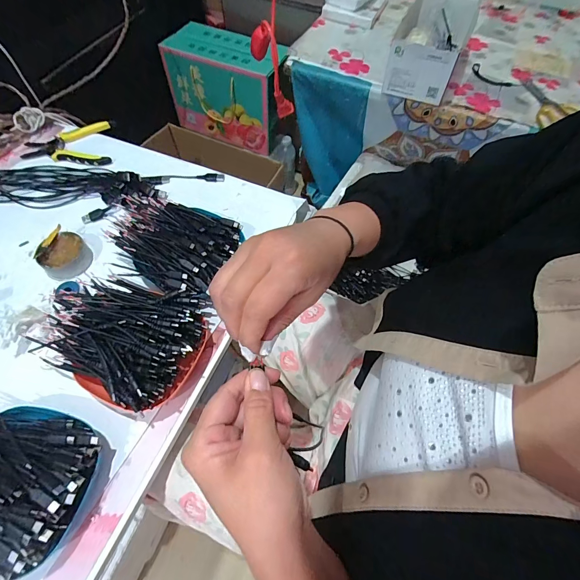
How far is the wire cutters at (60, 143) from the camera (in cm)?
60.8
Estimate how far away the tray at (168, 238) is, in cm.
47.0
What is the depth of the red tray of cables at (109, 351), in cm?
39.5
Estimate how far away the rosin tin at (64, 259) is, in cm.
48.0
